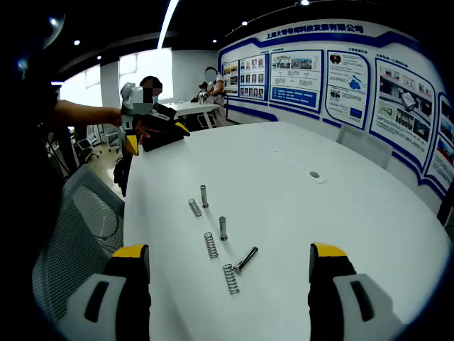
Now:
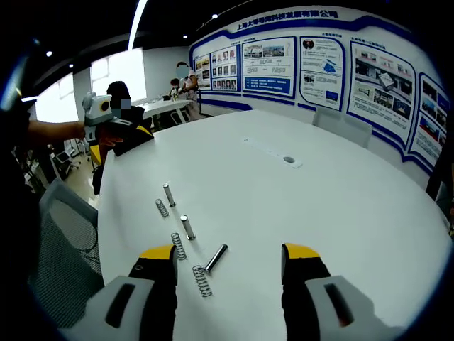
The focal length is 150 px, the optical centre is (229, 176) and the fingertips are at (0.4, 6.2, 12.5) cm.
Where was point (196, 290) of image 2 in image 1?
[225, 287]
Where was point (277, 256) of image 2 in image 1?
[301, 261]
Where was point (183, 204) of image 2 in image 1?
[216, 206]
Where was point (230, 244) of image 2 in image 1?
[259, 247]
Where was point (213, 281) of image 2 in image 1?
[241, 280]
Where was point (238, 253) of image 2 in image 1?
[267, 256]
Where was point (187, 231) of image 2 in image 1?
[221, 231]
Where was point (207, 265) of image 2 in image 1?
[238, 264]
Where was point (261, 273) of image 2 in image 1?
[286, 275]
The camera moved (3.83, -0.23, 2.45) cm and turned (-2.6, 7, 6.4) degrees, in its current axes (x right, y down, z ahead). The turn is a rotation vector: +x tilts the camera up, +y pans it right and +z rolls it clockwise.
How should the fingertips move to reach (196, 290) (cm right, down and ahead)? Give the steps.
Same point in image 1: (225, 287)
Lens distortion: too large to triangulate
Estimated depth ≈ 17.1 cm
Right of the camera ≈ -4.9 cm
Down from the camera ≈ 17.1 cm
From the fingertips = (right, down, depth) - fingertips = (-4.9, 17.1, 17.1) - (0.4, 6.2, 12.5) = (-5.3, 10.9, 4.6) cm
Between the fingers? no
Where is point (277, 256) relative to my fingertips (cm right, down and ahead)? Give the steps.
Same point in image 1: (301, 261)
Lens distortion: too large to triangulate
Estimated depth ≈ 21.7 cm
Right of the camera ≈ 8.1 cm
Down from the camera ≈ 13.4 cm
From the fingertips = (right, down, depth) - fingertips = (8.1, 13.4, 21.7) - (0.4, 6.2, 12.5) = (7.7, 7.2, 9.2) cm
Between the fingers? no
